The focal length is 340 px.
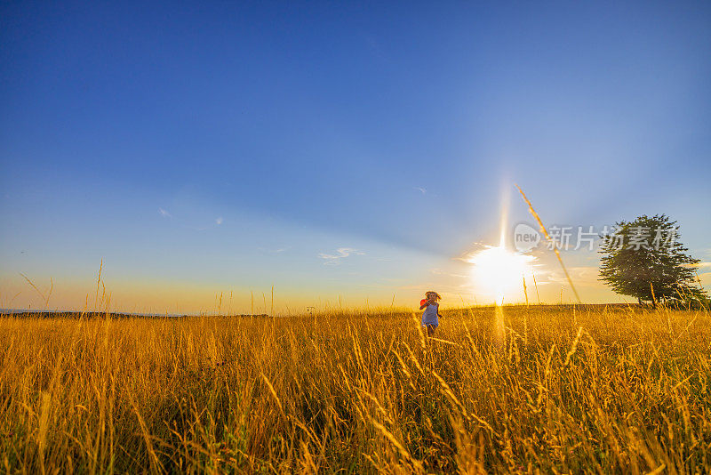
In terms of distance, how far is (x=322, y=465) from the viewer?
2270 millimetres

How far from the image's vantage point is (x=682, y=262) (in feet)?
86.3

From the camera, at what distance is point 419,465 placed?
146 centimetres

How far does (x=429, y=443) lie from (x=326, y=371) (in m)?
1.62

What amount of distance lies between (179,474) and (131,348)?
4.42 m

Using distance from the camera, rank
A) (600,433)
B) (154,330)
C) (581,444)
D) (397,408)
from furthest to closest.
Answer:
(154,330) > (397,408) > (600,433) > (581,444)

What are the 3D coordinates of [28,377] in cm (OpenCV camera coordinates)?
(-345, 148, 358)

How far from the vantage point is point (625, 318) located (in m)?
9.19

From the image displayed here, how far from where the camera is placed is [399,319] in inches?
491

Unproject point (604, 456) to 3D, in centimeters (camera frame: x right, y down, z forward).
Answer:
(142, 124, 192)

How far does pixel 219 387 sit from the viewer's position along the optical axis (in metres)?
3.39

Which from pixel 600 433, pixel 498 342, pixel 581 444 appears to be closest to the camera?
pixel 581 444

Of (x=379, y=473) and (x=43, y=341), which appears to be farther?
(x=43, y=341)

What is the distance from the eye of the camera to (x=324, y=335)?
283 inches

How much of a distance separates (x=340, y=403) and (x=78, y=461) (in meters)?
2.10

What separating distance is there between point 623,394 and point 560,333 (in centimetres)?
356

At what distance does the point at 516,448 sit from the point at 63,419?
11.1 ft

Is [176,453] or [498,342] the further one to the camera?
[498,342]

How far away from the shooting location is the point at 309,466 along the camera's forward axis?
1.87 metres

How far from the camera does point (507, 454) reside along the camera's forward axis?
1.81 meters

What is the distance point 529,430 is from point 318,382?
2.22 m

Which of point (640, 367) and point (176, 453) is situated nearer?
point (176, 453)

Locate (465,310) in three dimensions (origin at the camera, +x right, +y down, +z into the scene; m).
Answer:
(6.30, 4.21, 19.47)
